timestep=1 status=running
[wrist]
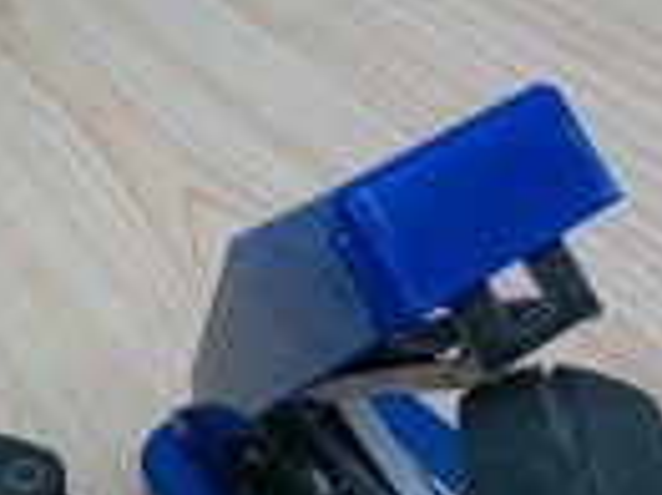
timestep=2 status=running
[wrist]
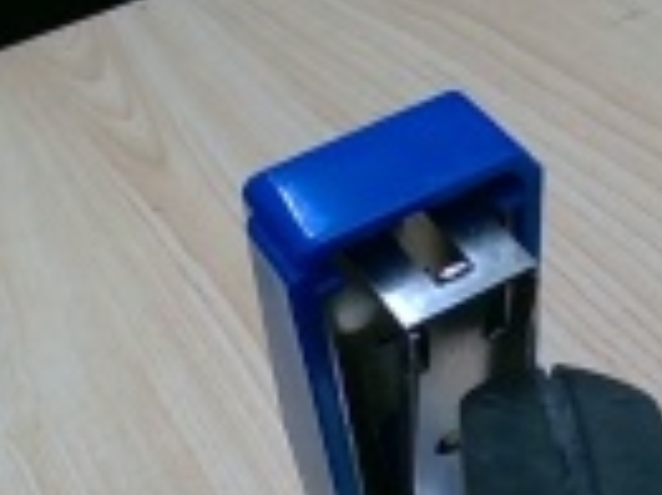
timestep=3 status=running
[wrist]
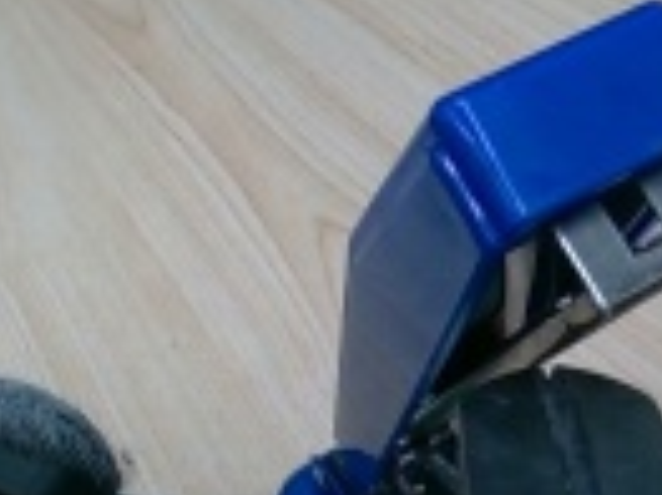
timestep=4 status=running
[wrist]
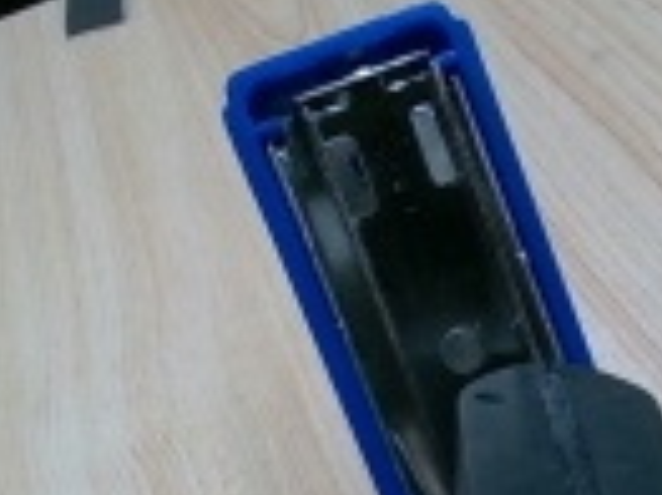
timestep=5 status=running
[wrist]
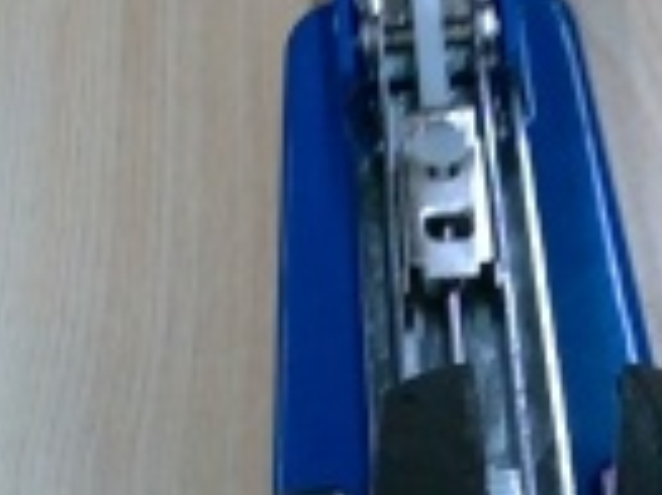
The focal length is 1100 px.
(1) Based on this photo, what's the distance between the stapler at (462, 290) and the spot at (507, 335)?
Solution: 0.8 cm
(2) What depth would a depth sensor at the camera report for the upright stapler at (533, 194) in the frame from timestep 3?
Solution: 9.0 cm
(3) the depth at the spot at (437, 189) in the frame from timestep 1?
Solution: 8.9 cm
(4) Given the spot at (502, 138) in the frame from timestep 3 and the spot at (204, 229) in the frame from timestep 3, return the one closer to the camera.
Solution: the spot at (502, 138) in the frame from timestep 3
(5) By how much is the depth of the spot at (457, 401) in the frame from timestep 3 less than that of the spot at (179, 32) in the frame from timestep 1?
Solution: 24.3 cm
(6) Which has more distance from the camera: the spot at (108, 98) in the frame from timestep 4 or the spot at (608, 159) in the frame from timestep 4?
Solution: the spot at (108, 98) in the frame from timestep 4
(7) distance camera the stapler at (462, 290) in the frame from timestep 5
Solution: 14.4 cm
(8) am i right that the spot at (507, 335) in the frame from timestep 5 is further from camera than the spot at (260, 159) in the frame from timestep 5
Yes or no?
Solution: no
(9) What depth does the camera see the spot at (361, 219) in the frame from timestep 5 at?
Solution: 15.9 cm
